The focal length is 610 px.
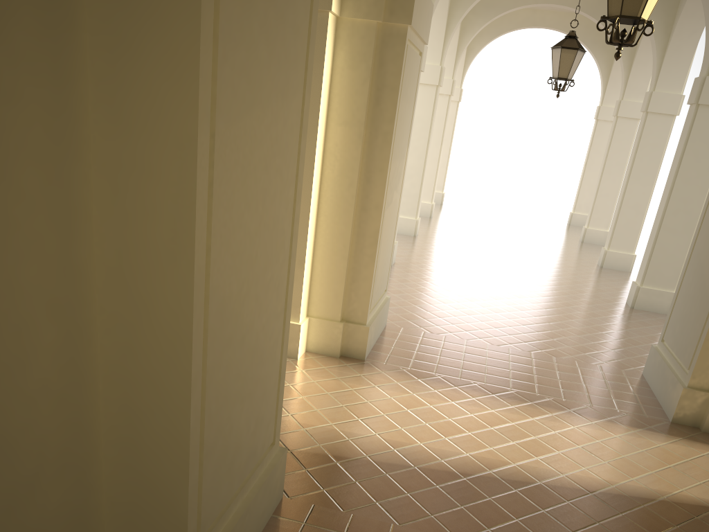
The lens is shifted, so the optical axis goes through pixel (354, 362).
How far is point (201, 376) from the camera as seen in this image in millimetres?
2810

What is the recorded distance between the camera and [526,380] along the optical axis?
289 inches

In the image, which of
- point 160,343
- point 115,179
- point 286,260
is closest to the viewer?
point 115,179

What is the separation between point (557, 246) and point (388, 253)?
10.7 meters

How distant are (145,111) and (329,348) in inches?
198

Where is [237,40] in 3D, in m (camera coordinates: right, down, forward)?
(-0.47, -1.29, 2.44)

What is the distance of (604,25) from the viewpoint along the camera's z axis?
647 inches

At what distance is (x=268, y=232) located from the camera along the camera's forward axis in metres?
3.23

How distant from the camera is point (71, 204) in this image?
2337mm

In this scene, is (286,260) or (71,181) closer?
(71,181)

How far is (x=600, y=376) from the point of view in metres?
7.79

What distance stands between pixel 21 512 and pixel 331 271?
194 inches

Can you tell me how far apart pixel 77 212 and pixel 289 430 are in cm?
336

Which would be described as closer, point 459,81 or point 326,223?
point 326,223

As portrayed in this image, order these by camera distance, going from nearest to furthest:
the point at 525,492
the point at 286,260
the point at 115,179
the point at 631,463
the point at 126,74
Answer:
the point at 126,74, the point at 115,179, the point at 286,260, the point at 525,492, the point at 631,463

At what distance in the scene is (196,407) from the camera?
277 cm

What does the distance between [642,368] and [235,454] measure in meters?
6.71

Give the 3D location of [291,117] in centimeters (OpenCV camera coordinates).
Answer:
(-34, -130, 322)

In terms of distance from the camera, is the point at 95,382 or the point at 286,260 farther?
the point at 286,260

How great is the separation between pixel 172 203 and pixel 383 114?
452 cm

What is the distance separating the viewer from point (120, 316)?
2.62 m

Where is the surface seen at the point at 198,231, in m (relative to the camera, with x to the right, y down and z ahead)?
(-0.63, -0.53, 2.43)

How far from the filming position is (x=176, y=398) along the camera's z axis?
8.86 ft
